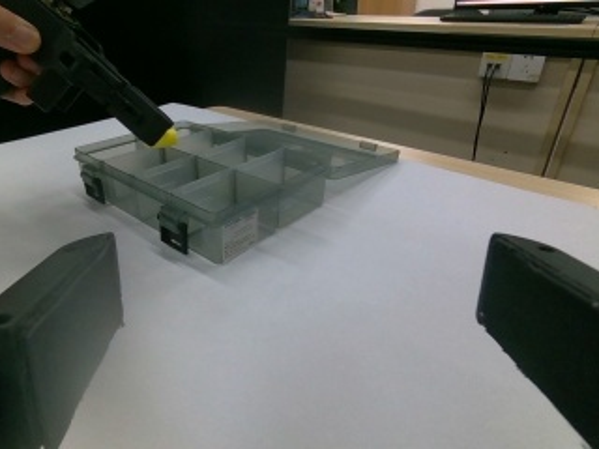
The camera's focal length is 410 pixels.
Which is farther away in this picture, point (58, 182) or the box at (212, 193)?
point (58, 182)
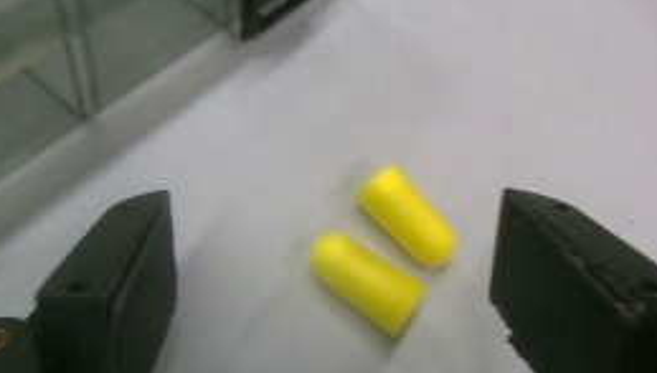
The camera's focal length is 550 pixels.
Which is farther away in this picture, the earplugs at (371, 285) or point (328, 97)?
point (328, 97)
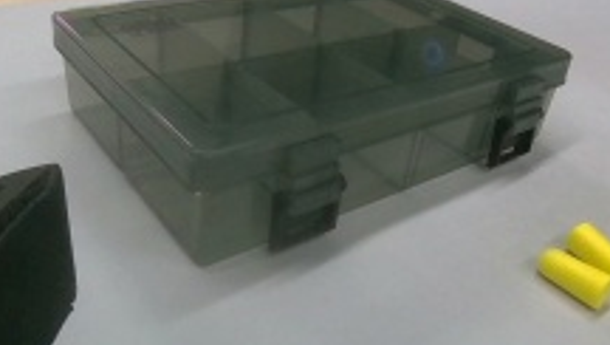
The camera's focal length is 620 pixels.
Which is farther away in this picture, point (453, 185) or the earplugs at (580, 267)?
point (453, 185)
